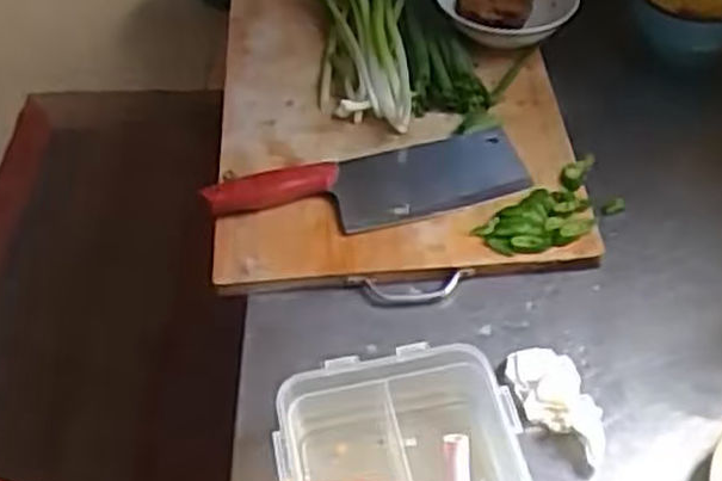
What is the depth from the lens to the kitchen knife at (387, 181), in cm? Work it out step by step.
Opposite edges: (215, 216), (518, 154)
Actual size across the line of sight ≈ 27.5 cm
Size in the image = √((518 − 215)² + (216 − 154)²) = 309 px
Focal length ≈ 910 px
Depth = focal length × actual size / size in the image = 910 × 27.5 / 309 = 81.0 cm
